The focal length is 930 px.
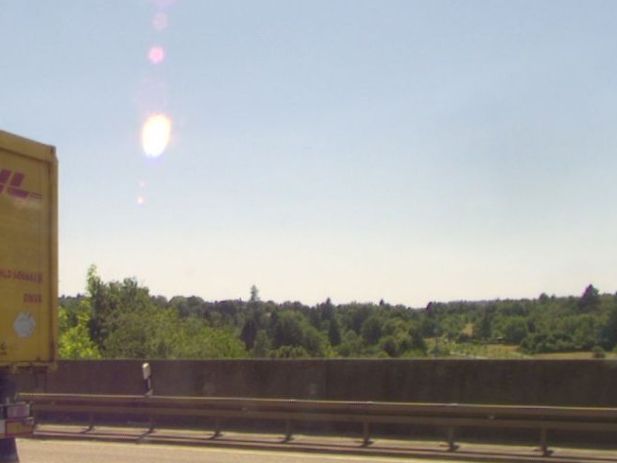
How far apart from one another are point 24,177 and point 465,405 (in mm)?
8414

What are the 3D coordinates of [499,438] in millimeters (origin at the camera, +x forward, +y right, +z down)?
(15511, 2989, 3206)

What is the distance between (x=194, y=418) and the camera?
1732 centimetres

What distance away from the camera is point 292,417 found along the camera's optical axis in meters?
15.4

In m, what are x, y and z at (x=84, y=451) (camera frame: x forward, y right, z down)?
(14.40, -3.57, 3.39)

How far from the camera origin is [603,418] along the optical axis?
45.6 ft

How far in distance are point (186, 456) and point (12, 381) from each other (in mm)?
3995

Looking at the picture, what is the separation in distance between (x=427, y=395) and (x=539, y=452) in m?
2.17

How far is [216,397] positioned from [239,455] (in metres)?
2.98

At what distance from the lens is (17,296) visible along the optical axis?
10399 millimetres

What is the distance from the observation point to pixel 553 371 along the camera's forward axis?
50.4 feet

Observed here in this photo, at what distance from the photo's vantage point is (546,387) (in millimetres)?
15364

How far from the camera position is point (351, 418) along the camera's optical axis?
15108mm

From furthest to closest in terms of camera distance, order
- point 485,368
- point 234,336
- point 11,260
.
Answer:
1. point 234,336
2. point 485,368
3. point 11,260

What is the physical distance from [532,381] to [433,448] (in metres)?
1.95

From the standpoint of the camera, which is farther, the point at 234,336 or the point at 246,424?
the point at 234,336

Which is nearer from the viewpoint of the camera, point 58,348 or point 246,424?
point 58,348

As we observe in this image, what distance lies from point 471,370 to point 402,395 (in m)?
1.20

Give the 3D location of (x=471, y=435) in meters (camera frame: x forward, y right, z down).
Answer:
(15.65, 2.60, 3.19)

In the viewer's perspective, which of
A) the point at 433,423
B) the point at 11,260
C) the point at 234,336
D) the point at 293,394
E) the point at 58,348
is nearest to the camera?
the point at 11,260

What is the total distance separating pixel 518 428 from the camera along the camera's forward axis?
46.8ft

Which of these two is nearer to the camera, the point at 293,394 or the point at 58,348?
the point at 58,348

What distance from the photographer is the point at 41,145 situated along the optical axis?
10970 millimetres
